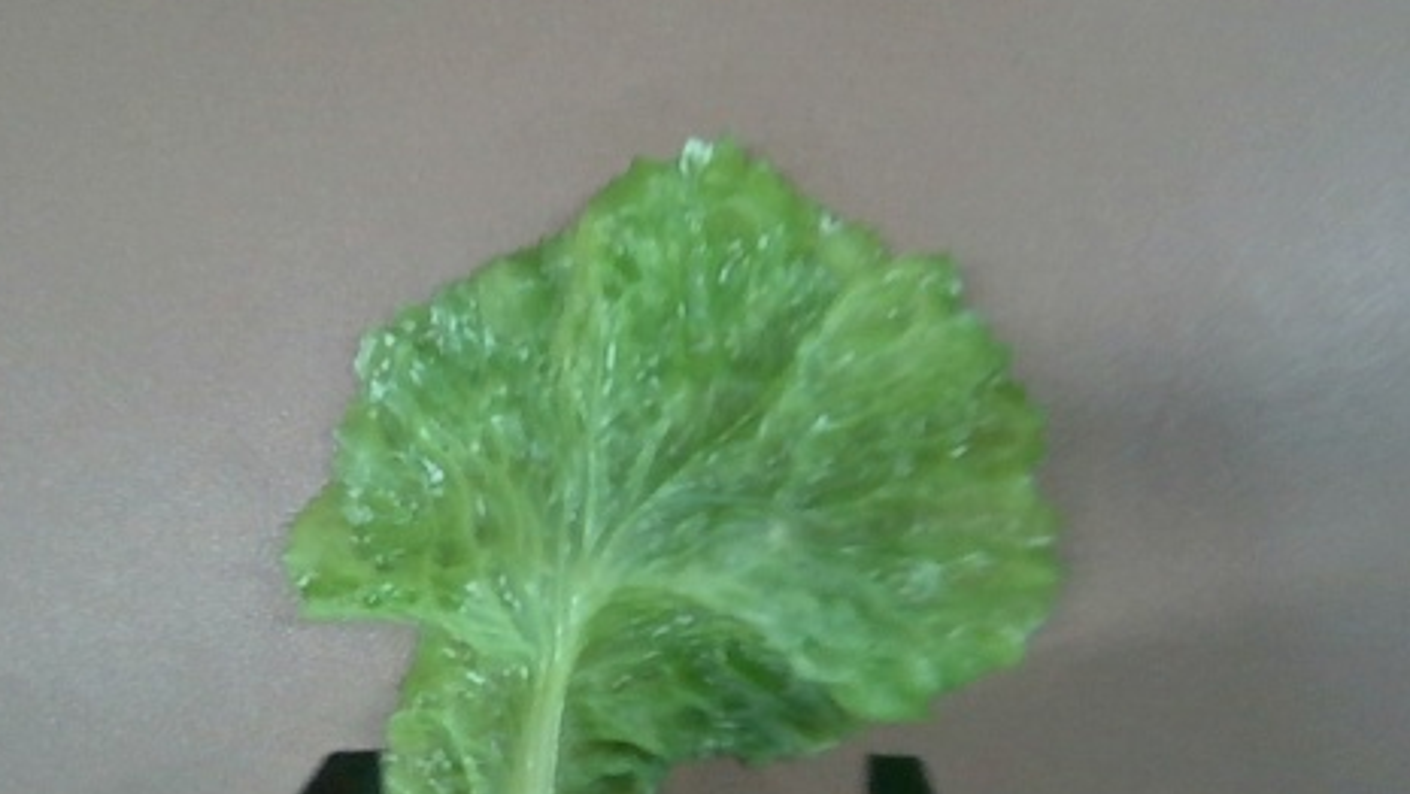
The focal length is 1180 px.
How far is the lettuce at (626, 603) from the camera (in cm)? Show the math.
True size ≈ 10.9 cm
Endpoints: (365, 342), (779, 755)
Apparent size = √((779 − 365)² + (755 − 342)²) = 585 px
Depth = focal length × true size / apparent size = 1180 × 10.9 / 585 = 22.0 cm
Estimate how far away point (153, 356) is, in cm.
22.4
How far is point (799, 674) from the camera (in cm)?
19.4
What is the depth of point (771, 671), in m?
0.208
